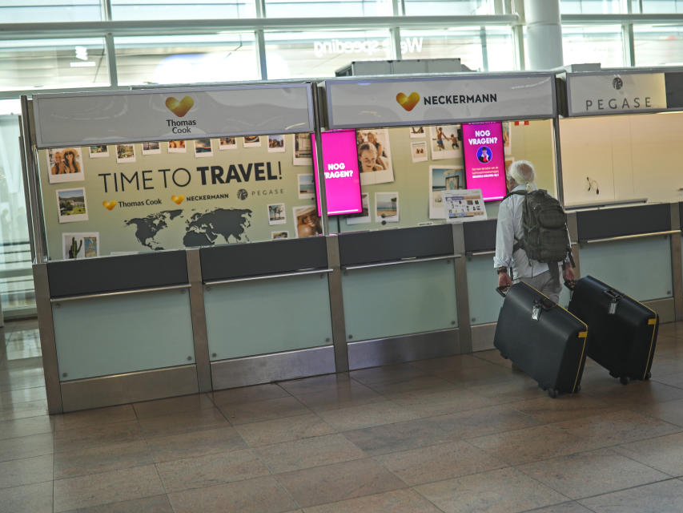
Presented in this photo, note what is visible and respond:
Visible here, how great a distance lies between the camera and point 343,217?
23.6 ft

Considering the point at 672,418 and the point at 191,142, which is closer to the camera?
the point at 672,418

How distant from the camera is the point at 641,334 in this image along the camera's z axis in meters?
4.89

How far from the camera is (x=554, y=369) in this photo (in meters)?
4.72

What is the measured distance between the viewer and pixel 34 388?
21.1ft

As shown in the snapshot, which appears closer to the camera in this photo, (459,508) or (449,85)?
(459,508)

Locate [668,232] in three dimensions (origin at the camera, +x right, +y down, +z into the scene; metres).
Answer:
(3.10, -0.22, 6.96)

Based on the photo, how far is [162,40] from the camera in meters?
10.6

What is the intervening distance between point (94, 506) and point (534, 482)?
211 centimetres

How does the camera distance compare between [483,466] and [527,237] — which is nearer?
[483,466]

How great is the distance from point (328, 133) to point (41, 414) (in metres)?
3.52

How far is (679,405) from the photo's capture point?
14.6 ft

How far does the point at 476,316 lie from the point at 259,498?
336 cm

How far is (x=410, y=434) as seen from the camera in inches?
170

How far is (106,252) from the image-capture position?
6221mm

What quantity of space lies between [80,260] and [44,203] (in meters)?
0.92

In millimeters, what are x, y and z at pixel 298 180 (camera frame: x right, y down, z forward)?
(-395, -692, 6800)

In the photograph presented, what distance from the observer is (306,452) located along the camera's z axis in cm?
416

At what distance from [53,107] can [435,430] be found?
3454 mm

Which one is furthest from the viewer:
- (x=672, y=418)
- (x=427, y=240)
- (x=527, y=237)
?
(x=427, y=240)

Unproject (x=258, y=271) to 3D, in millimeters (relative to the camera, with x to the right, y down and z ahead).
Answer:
(-649, 115, 5801)

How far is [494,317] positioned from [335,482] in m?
3.19

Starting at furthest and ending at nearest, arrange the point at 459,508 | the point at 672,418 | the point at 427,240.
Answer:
the point at 427,240, the point at 672,418, the point at 459,508
